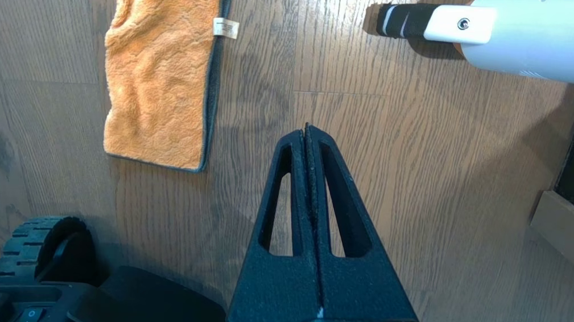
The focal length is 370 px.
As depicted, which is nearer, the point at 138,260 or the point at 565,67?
the point at 565,67

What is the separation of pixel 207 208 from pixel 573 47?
44.2 centimetres

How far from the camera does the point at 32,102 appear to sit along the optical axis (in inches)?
18.47

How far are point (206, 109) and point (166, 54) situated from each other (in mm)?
83

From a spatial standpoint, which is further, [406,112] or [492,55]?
[406,112]

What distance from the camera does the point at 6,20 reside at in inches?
16.92

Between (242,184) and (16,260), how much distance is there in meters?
0.287

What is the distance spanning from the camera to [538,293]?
0.616 meters

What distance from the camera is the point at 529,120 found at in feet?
1.641

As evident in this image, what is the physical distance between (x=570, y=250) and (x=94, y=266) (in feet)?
2.241

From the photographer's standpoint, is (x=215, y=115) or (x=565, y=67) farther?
(x=215, y=115)

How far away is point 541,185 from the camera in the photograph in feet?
1.779

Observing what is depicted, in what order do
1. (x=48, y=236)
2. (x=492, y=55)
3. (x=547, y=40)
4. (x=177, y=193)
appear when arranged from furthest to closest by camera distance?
(x=177, y=193), (x=48, y=236), (x=492, y=55), (x=547, y=40)

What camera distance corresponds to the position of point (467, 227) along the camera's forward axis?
1.827ft

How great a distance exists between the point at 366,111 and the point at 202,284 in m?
0.364

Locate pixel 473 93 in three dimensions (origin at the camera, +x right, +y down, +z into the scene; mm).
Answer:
(239, -88, 480)

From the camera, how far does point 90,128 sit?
0.483 meters

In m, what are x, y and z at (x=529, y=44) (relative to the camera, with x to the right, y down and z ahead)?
(0.193, -0.094, 0.296)

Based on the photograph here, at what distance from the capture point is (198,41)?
430 mm

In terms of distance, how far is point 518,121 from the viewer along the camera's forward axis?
0.500m

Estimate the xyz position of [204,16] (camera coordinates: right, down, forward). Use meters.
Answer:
(-0.098, -0.170, 0.422)

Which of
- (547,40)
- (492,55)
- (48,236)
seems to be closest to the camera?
(547,40)

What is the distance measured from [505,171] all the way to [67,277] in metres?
0.616
